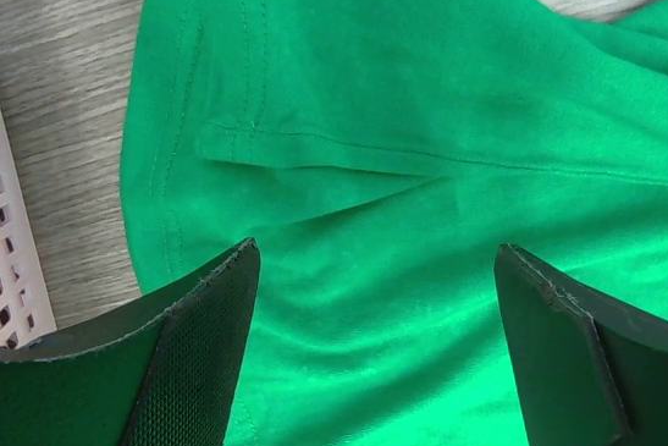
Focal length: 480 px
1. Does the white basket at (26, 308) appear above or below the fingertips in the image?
In the image, the white basket at (26, 308) is below the fingertips.
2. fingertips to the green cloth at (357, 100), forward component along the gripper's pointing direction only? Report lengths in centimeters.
Close to 4.7 cm.
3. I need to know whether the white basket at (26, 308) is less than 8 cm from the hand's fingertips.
No.
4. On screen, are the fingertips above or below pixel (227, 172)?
In the photo, the fingertips are below pixel (227, 172).
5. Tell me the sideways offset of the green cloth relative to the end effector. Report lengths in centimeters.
For the green cloth: 0.8 cm to the left.
